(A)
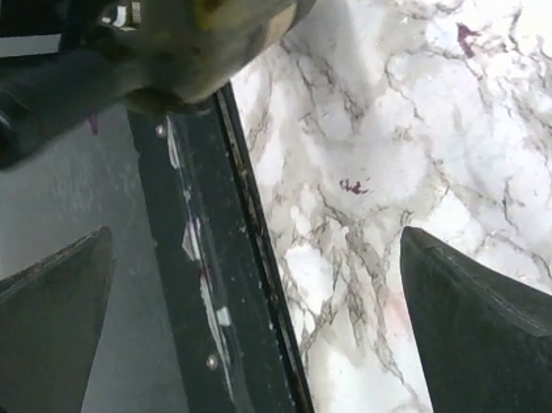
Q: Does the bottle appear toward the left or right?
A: Left.
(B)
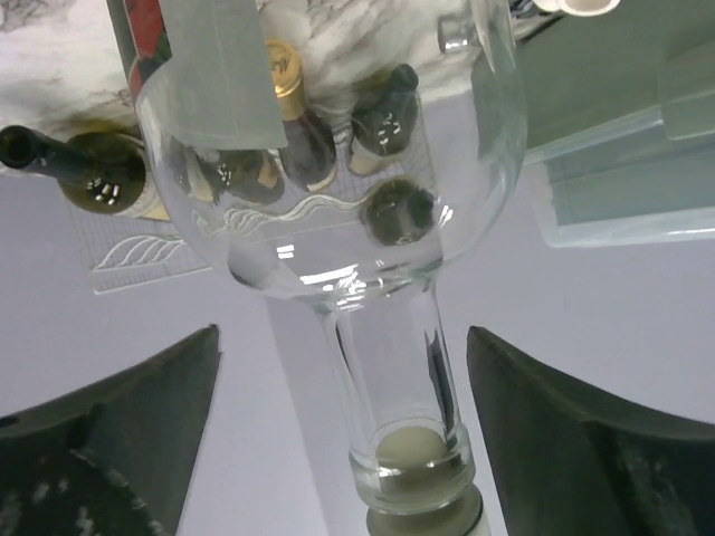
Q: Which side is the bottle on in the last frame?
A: Left.
